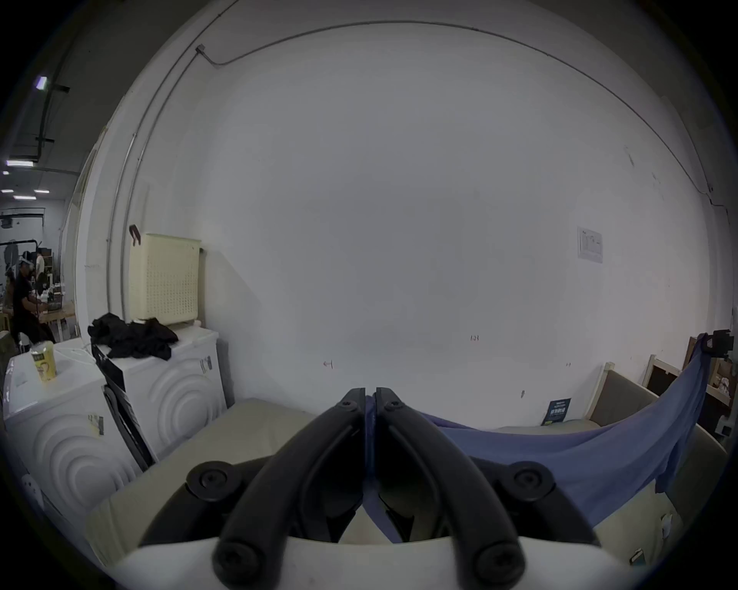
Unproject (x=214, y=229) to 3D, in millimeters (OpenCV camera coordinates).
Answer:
(-909, -392, 1035)

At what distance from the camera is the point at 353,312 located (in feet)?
3.09

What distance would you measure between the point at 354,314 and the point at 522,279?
0.76 metres

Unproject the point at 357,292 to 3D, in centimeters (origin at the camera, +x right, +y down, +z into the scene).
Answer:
(-5.1, -1.6, 93.0)

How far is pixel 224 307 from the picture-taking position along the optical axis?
1.06m

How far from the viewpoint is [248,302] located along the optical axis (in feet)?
3.38

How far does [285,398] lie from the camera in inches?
41.12

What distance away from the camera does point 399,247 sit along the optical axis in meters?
0.89

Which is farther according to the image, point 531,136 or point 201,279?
point 201,279

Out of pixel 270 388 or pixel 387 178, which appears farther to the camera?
pixel 270 388

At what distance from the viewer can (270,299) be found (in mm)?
1005

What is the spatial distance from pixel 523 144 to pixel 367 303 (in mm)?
1114

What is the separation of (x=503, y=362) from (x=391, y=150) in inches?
43.08

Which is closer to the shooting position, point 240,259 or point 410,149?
point 410,149

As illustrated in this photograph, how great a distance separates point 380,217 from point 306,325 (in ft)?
1.93

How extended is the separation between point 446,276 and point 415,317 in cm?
21.3

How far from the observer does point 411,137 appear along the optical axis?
2.706 ft

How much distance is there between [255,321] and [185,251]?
0.56m

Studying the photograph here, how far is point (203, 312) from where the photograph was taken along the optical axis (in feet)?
3.59

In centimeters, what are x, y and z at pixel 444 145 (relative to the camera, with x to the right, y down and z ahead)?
(34.2, -68.3, 80.3)

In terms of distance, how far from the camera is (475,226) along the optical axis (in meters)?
0.82
